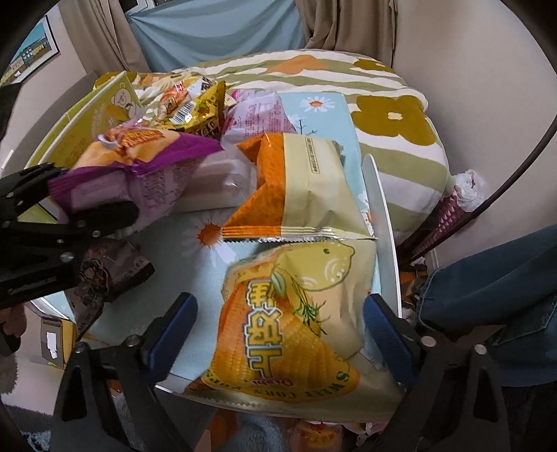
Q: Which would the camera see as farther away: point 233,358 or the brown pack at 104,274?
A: the brown pack at 104,274
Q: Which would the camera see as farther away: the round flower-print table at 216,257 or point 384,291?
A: the round flower-print table at 216,257
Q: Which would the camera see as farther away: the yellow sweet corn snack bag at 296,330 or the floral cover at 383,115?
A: the floral cover
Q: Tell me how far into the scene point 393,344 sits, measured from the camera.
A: 7.1 cm
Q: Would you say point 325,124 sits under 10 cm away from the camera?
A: nope
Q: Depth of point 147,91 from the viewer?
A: 76.6 cm
